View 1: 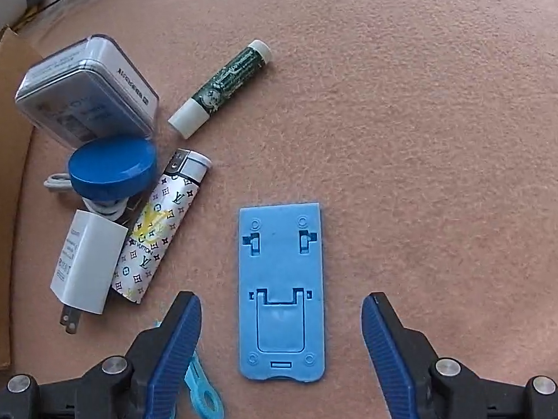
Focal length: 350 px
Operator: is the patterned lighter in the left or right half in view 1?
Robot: left
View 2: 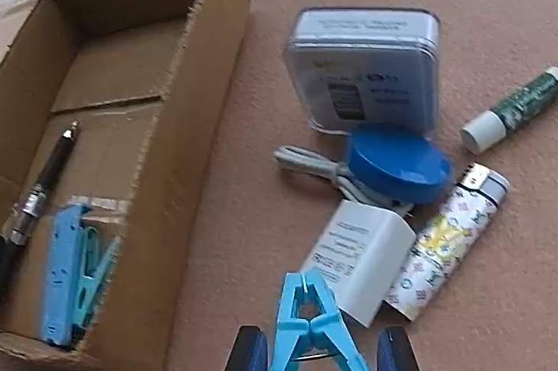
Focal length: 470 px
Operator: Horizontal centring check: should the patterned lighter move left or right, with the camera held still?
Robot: left
